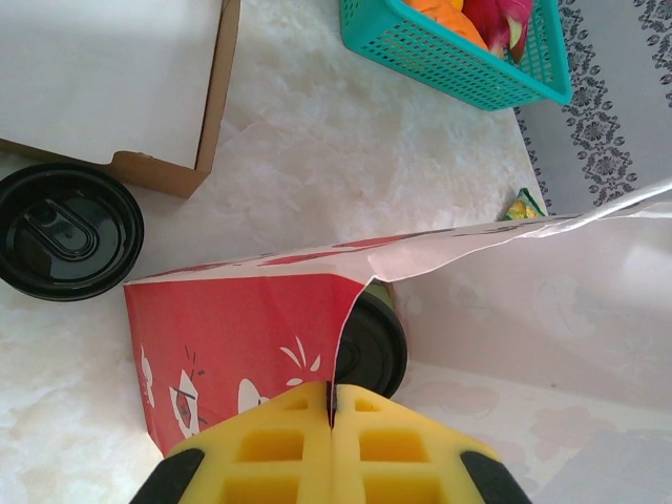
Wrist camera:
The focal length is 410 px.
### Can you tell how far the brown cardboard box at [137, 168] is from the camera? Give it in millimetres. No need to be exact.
Approximately 287 mm.

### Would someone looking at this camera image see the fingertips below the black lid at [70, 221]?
Yes.

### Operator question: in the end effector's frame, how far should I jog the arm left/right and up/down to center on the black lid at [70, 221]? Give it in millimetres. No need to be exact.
It's 174 mm left and 27 mm down in the gripper's frame.

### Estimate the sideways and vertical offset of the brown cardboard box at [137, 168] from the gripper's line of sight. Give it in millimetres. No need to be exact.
Adjust 137 mm left and 1 mm up.

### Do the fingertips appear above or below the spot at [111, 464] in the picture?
In the picture, the fingertips are above the spot at [111, 464].

